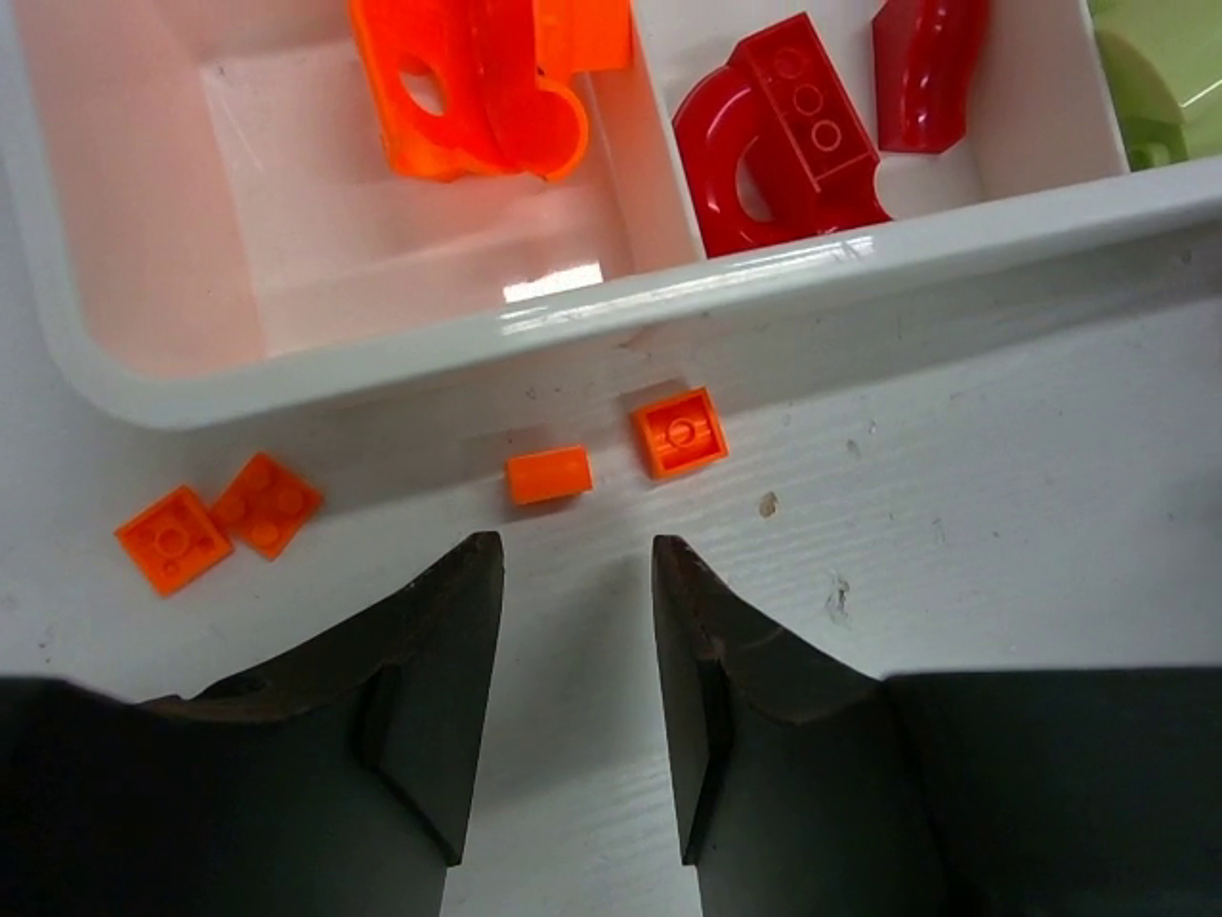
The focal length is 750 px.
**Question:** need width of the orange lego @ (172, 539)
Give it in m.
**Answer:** Around 0.017 m.

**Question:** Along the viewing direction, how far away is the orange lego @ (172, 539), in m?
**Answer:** Around 0.147 m.

